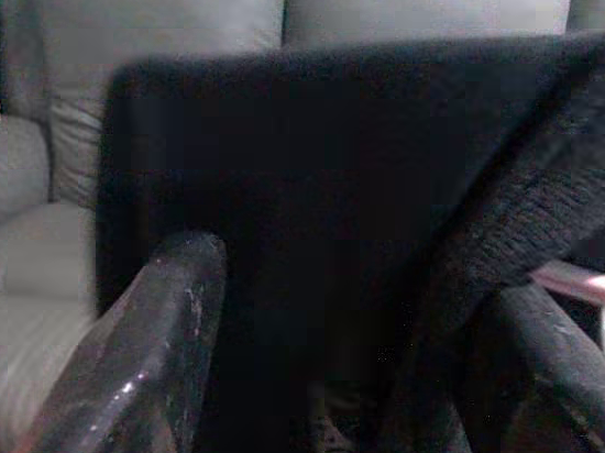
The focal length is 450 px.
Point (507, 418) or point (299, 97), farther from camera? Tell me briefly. Point (299, 97), I'd say.
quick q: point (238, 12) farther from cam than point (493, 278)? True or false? True
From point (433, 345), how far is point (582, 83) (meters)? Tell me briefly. 0.050 meters
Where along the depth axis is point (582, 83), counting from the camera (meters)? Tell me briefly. Point (582, 83) sits about 0.070 meters away.
